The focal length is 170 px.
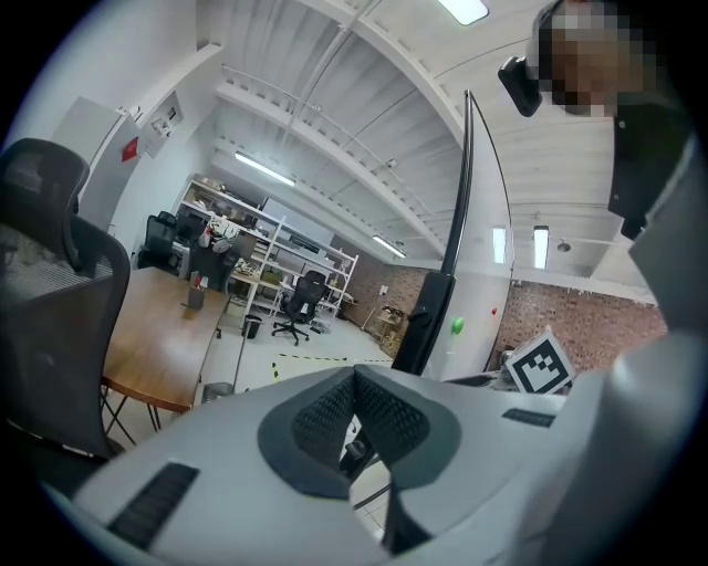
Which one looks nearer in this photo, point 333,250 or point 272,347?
point 272,347

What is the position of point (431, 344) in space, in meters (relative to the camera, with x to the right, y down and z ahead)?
(0.106, 0.089, 0.216)

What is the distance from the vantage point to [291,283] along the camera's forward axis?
12.868ft

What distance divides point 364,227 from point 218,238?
175.93 inches

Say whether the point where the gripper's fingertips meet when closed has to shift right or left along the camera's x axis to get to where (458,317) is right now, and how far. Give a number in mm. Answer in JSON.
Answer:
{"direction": "right", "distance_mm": 199}

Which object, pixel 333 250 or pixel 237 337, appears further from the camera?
pixel 333 250

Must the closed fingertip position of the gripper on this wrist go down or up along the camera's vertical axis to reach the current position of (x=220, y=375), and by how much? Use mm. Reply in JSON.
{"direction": "down", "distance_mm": 935}

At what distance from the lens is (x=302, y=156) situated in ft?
9.674

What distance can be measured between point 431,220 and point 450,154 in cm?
192.9

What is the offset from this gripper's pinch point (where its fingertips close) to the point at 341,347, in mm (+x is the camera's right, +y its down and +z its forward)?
(-367, 1527, 3699)

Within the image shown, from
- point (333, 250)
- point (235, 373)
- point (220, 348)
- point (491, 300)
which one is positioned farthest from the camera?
point (333, 250)

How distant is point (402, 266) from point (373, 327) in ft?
8.628

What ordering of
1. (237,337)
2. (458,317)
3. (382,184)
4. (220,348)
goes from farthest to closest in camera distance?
(382,184) > (237,337) > (220,348) > (458,317)

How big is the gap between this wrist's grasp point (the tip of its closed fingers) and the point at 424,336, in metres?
0.136

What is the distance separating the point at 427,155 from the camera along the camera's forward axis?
1.982 m

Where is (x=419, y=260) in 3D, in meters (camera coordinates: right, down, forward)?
(2.308, -0.767, 5.853)

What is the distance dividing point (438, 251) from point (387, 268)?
238.7 centimetres

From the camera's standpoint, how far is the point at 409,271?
5989mm

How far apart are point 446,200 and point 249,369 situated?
4.124m

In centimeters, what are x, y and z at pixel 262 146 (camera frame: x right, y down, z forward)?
(-207.5, -299.9, 282.7)

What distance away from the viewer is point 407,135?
1778 mm

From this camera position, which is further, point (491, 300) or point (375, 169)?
point (375, 169)

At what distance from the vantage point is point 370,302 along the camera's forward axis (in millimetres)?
6844

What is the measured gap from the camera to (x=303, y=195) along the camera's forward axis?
14.031 feet

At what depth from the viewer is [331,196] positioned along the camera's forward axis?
14.226 ft

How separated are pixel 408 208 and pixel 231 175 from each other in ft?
16.320

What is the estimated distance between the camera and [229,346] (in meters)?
1.878
